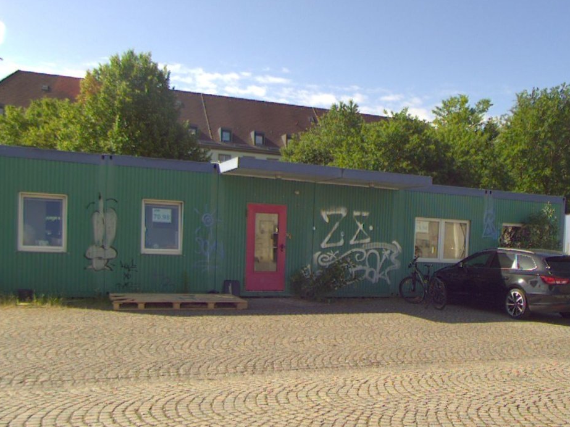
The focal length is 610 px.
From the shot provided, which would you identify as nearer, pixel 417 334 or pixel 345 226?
pixel 417 334

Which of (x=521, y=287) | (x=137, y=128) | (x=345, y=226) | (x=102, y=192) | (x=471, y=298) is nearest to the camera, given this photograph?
(x=521, y=287)

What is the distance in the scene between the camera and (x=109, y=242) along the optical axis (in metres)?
13.4

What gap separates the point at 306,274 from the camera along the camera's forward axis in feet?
49.3

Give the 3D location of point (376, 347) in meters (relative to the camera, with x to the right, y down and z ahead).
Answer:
(1.27, 1.79, 8.26)

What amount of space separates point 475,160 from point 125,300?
3476 centimetres

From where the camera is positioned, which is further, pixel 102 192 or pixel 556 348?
pixel 102 192

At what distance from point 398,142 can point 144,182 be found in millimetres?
26949

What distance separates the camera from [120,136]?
117 ft

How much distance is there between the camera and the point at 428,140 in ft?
121

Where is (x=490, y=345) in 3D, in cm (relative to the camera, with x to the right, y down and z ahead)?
(303, 187, 869)

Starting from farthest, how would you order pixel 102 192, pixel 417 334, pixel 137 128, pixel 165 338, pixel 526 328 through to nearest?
pixel 137 128
pixel 102 192
pixel 526 328
pixel 417 334
pixel 165 338

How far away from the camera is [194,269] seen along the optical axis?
14.1 metres

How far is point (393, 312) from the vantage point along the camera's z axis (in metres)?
11.6

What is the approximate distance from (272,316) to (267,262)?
5.70 meters

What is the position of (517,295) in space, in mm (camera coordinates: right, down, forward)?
(4828, 1634, 12282)

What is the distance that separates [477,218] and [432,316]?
21.8 feet

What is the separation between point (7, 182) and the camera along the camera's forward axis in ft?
41.6

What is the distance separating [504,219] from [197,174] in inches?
380

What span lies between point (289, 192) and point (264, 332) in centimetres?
638

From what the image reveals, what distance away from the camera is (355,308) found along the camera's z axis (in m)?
11.8

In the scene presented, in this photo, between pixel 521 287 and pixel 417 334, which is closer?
pixel 417 334

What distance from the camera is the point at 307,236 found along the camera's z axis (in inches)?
595
